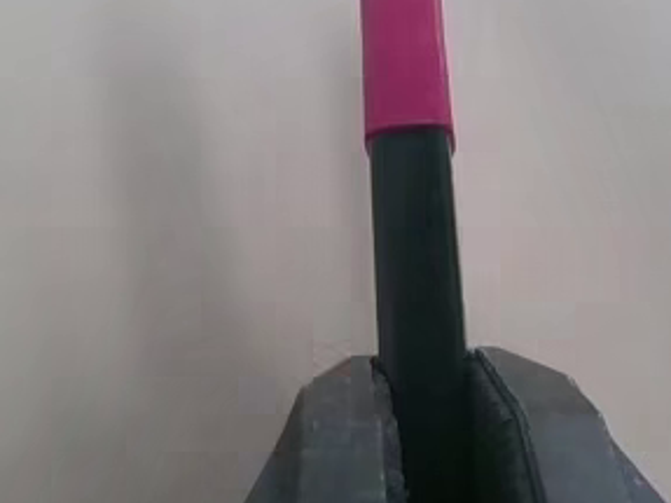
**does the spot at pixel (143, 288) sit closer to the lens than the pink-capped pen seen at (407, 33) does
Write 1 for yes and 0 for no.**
0

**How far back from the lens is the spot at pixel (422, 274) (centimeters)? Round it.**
Approximately 9 centimeters.

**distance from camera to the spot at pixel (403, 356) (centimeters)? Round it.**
Estimated at 9 centimeters.

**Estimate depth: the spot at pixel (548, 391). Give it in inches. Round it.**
Its depth is about 3 inches.

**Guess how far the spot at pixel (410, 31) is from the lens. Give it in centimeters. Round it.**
11 centimeters, roughly.

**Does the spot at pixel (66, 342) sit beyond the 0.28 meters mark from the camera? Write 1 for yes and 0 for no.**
0

